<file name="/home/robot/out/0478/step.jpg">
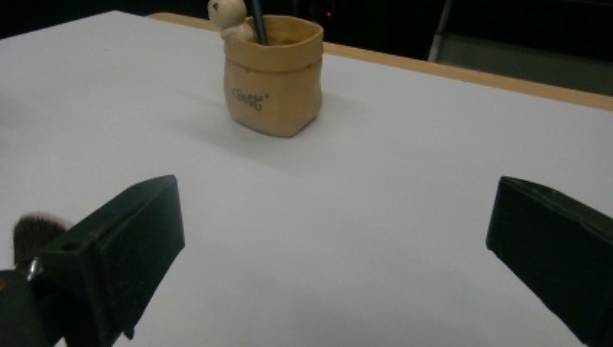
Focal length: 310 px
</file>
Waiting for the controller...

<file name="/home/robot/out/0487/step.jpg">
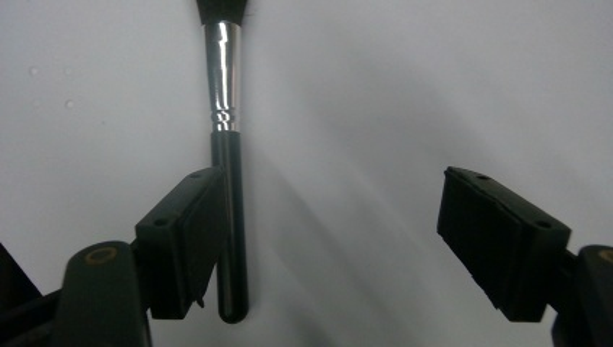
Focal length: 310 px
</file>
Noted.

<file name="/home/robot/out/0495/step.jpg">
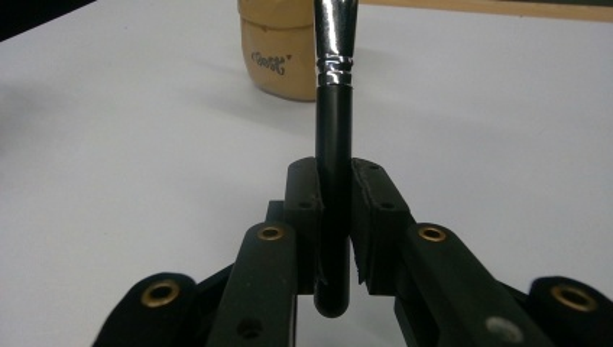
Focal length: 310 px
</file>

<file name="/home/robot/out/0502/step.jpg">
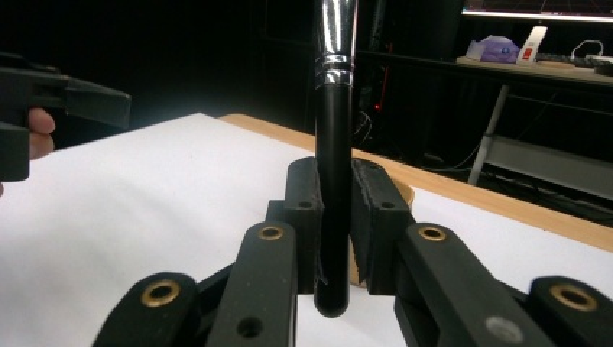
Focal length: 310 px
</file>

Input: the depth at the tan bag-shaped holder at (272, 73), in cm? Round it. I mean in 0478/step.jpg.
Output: About 22 cm
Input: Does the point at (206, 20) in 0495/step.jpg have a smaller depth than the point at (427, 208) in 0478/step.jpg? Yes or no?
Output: No
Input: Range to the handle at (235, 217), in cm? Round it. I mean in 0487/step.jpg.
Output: About 12 cm
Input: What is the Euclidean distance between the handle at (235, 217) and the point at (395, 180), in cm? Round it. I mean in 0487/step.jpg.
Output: About 7 cm
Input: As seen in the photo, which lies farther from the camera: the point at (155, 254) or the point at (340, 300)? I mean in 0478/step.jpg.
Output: The point at (340, 300)
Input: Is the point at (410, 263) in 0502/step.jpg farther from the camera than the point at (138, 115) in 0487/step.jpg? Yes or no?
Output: No
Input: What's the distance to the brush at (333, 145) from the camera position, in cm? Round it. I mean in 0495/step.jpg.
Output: About 9 cm
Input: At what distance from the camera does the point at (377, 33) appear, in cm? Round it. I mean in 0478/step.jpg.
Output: About 162 cm
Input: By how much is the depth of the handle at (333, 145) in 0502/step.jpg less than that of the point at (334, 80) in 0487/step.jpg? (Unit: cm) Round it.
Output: 5 cm
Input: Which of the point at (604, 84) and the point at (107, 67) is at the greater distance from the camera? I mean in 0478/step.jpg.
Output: The point at (604, 84)
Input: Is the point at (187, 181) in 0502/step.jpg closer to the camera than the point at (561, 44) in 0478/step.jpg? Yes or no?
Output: Yes
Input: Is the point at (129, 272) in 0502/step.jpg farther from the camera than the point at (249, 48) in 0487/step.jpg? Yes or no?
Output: Yes
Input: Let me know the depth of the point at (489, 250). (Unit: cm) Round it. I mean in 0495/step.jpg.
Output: About 14 cm
